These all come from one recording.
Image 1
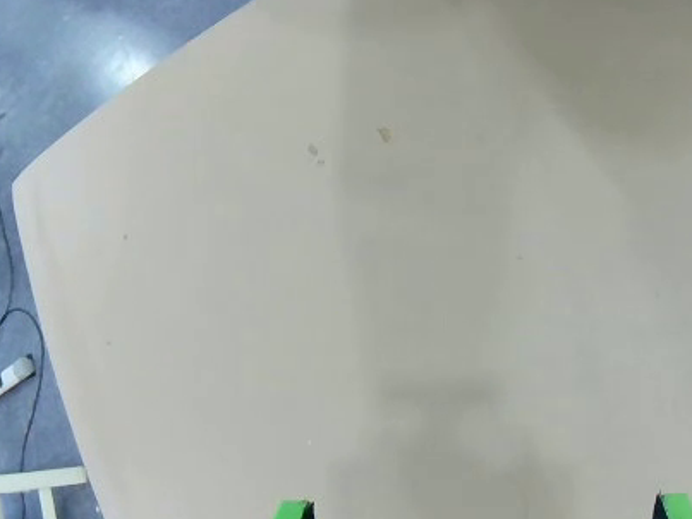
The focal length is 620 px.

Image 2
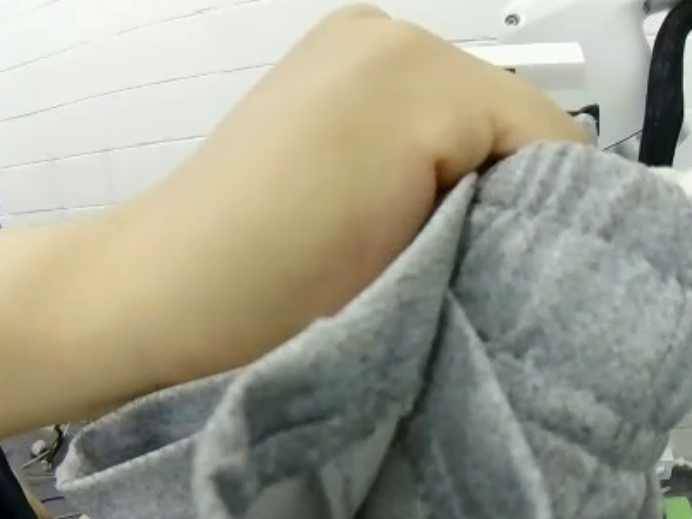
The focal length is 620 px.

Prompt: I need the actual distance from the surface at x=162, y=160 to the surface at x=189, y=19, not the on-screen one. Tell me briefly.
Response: Roughly 46 cm in a straight line.

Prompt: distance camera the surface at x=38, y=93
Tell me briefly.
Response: Estimated at 202 cm.

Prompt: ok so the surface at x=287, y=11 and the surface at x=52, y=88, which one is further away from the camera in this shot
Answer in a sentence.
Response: The surface at x=52, y=88, it's more distant.

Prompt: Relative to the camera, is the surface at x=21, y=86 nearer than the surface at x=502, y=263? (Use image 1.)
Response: no

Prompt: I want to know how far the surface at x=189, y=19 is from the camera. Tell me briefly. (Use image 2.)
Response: Close to 179 cm.

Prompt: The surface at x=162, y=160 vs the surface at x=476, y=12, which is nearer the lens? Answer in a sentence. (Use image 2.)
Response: The surface at x=476, y=12 is nearer the lens.

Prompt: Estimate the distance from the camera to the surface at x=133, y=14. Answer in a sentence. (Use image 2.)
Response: The camera is 184 cm from the surface at x=133, y=14.

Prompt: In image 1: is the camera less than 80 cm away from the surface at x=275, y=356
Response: yes

